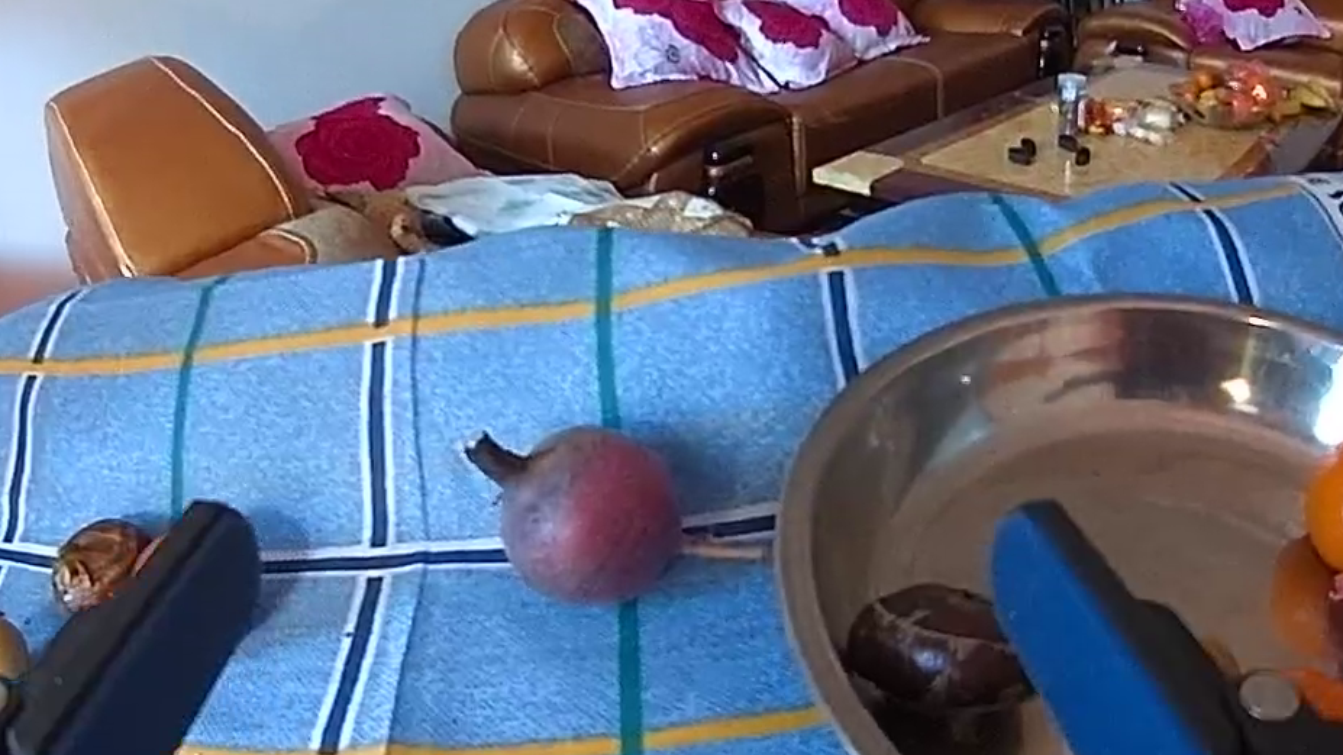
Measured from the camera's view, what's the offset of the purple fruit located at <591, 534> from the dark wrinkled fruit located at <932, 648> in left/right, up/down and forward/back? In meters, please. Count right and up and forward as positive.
[-0.07, 0.01, 0.06]

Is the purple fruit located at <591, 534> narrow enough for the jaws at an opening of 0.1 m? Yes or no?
yes

